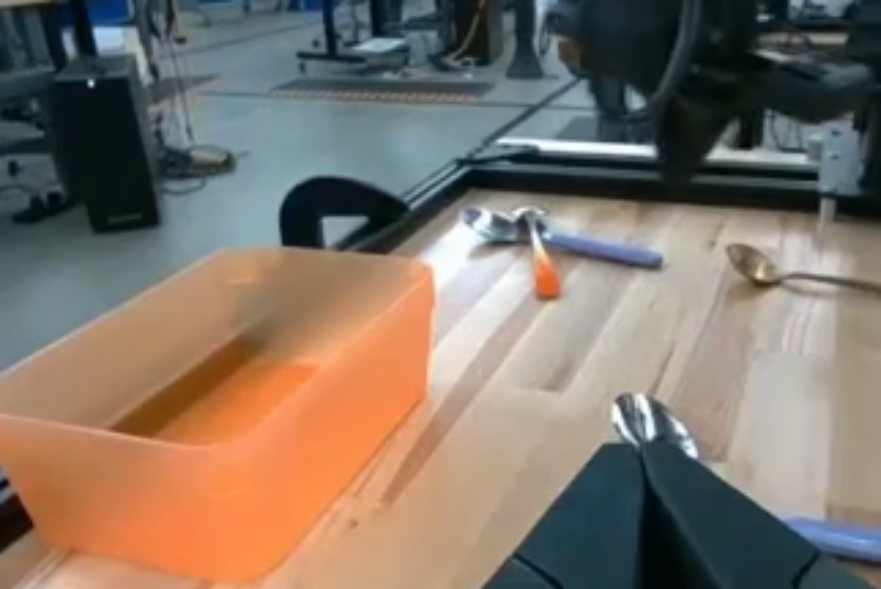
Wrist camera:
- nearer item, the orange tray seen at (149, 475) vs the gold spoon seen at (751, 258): The orange tray.
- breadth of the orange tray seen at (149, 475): 7.6 inches.
